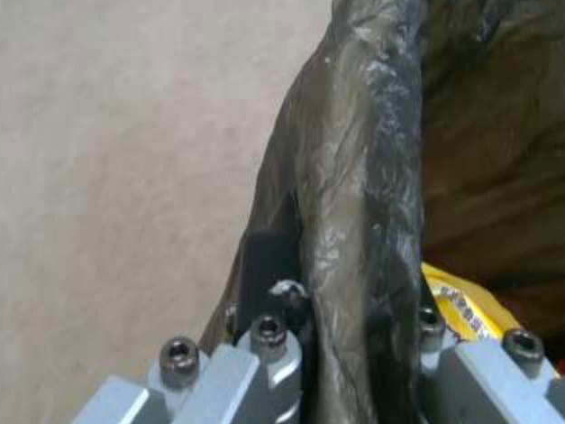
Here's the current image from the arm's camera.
Prompt: Range to point [155, 127], in cm?
Response: 75.6 cm.

Prompt: Given point [127, 61] and point [507, 87], return the one closer to the camera.
Response: That would be point [507, 87].

Prompt: how far is point [155, 127] from point [42, 244] in real life
Report lengths in cm.
Response: Around 23.3 cm, point to point.

Prompt: What depth does the camera see point [441, 81] at, in cm?
Response: The camera is 18.7 cm from point [441, 81].

Prompt: What depth does the camera see point [42, 244] at, in cm?
Response: 63.2 cm.

